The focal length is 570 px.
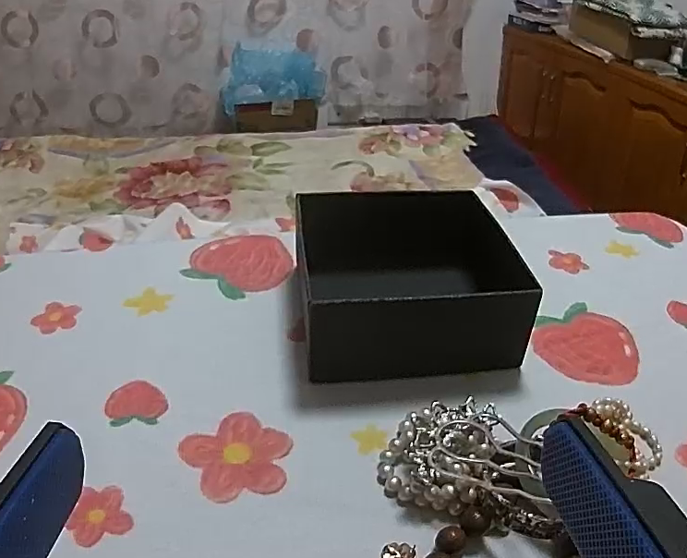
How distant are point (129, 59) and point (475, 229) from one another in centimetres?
192.8

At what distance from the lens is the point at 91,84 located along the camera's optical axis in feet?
6.291

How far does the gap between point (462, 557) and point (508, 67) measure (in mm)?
2354

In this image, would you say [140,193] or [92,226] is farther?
[140,193]

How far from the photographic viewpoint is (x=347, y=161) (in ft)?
4.429

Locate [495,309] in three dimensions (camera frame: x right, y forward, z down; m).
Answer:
(0.082, 0.298, 0.017)

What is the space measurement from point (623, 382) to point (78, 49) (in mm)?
2112

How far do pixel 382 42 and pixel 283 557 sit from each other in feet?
7.086

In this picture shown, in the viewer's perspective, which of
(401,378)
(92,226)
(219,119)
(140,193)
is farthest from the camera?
(219,119)

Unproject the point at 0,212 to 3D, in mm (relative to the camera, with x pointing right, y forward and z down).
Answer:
(-687, 986, -130)

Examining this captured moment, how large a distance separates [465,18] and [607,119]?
2.580 ft

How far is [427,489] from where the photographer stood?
0.242 meters

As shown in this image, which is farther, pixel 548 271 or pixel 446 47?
pixel 446 47

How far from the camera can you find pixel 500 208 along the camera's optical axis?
42.16 inches

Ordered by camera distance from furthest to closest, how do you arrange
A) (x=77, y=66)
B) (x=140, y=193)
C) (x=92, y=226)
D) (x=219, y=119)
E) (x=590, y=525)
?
(x=219, y=119)
(x=77, y=66)
(x=140, y=193)
(x=92, y=226)
(x=590, y=525)

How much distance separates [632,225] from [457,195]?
0.722 ft

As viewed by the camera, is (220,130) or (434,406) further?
(220,130)

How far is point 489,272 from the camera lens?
1.215 feet

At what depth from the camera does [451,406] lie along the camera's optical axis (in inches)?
11.93

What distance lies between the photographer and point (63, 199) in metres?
1.133

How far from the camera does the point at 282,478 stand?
0.848 feet

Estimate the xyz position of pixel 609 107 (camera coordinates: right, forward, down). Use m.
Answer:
(0.881, 1.661, -0.553)

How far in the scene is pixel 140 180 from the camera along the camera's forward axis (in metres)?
1.226
